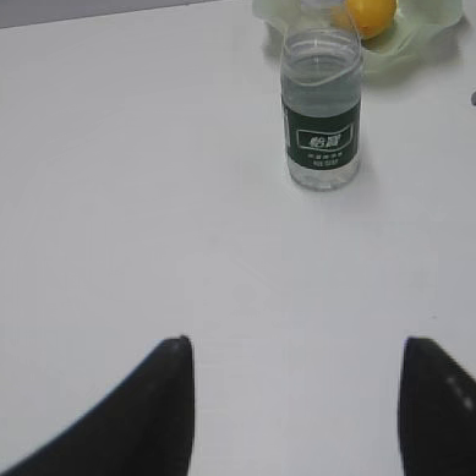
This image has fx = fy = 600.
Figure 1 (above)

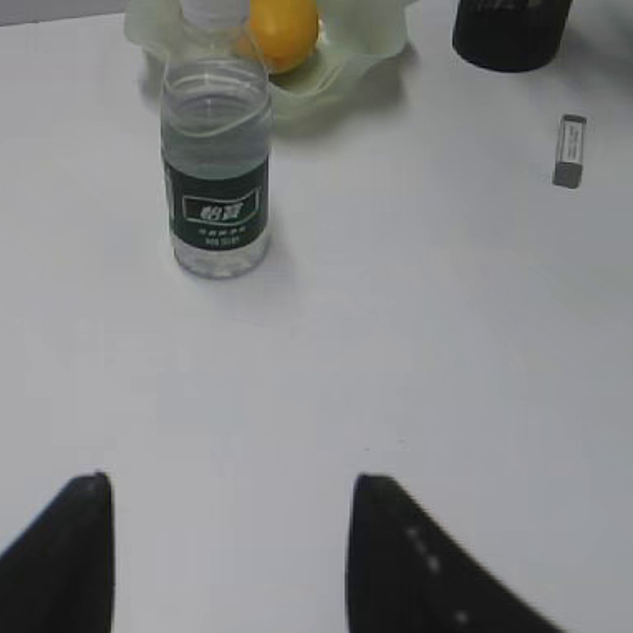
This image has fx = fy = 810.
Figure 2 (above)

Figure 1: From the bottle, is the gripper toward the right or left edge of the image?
left
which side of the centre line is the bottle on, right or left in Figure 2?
left
